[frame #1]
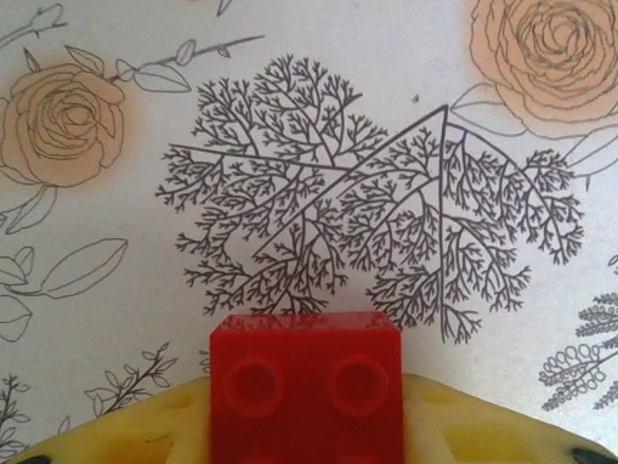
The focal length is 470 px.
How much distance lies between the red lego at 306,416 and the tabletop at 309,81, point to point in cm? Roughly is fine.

6 cm.

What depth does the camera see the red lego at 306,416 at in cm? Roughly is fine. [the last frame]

8 cm.

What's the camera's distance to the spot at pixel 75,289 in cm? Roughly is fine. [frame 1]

10 cm.

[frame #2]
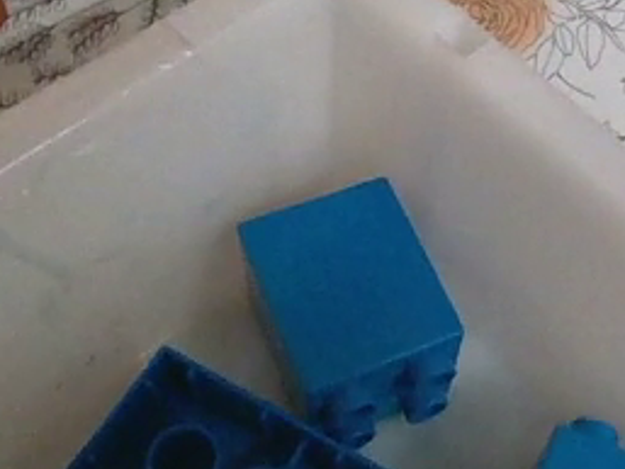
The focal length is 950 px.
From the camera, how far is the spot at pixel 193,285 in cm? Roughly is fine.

20 cm.

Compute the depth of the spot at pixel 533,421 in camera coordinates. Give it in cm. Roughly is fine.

20 cm.

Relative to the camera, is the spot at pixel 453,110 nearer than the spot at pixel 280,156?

Yes.

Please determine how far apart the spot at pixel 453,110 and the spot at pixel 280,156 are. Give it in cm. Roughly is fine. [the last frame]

4 cm.

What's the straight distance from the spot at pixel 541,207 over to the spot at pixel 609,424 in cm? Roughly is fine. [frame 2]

5 cm.

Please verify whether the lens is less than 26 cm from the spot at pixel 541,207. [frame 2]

Yes.

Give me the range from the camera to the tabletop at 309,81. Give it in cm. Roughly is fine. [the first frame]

10 cm.

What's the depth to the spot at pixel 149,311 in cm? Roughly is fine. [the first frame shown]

10 cm.

